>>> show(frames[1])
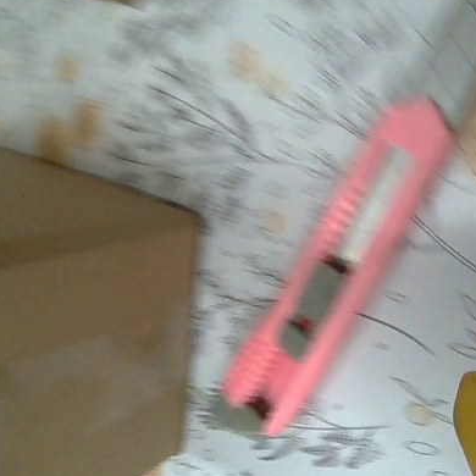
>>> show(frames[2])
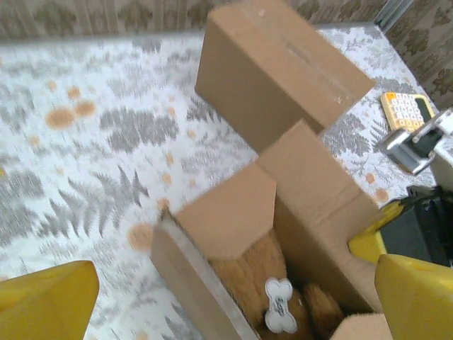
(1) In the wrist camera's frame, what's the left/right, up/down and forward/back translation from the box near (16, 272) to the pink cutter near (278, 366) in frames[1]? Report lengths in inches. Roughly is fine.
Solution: right 4, down 2, forward 2
